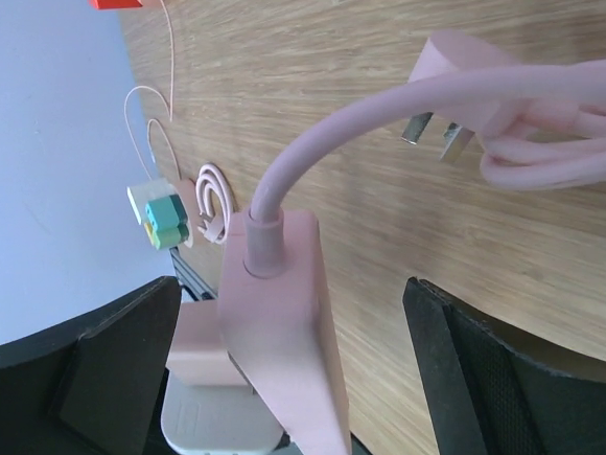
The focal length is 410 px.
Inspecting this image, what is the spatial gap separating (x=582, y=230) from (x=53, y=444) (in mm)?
183

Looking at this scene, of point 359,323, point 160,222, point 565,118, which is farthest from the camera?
point 160,222

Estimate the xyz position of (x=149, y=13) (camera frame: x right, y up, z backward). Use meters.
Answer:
(-0.198, 0.276, -0.527)

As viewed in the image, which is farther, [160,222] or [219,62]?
[160,222]

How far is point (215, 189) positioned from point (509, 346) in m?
0.44

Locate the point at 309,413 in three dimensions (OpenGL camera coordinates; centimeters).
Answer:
(0.3, -7.2, -15.7)

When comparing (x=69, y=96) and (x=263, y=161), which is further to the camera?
(x=69, y=96)

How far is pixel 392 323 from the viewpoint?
289mm

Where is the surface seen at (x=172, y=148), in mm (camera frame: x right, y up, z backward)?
(-201, 122, -631)

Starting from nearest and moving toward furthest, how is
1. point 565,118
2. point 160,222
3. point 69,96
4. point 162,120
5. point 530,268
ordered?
point 565,118
point 530,268
point 160,222
point 162,120
point 69,96

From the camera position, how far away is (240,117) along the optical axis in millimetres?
394

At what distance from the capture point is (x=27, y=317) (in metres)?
0.78

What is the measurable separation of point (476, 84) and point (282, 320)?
69 mm

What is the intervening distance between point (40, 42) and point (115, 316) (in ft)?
2.50

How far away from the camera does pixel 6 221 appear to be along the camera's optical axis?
28.07 inches

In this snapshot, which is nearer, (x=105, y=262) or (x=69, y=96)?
(x=69, y=96)

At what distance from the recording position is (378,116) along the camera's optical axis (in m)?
0.09

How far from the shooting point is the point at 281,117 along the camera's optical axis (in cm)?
32.9

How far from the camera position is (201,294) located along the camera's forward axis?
2.514ft

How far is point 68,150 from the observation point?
73.4 cm

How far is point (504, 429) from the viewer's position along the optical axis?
0.258 ft

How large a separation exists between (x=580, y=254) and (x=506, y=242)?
3.2 centimetres
